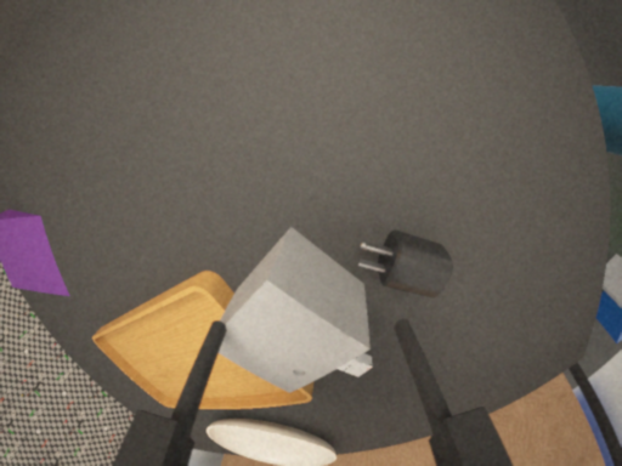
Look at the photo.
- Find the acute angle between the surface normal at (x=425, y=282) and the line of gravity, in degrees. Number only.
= 1
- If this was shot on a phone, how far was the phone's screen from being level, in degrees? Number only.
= 26
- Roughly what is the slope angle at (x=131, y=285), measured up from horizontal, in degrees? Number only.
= 0
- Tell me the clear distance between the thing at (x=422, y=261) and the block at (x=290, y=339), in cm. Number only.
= 2.0
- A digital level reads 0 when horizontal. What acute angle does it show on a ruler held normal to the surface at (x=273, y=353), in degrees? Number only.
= 90
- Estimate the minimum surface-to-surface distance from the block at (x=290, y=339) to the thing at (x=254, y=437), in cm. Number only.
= 20.5
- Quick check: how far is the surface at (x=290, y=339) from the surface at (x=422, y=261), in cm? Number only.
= 8.8
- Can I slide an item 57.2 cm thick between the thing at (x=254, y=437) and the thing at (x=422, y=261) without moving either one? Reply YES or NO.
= NO.
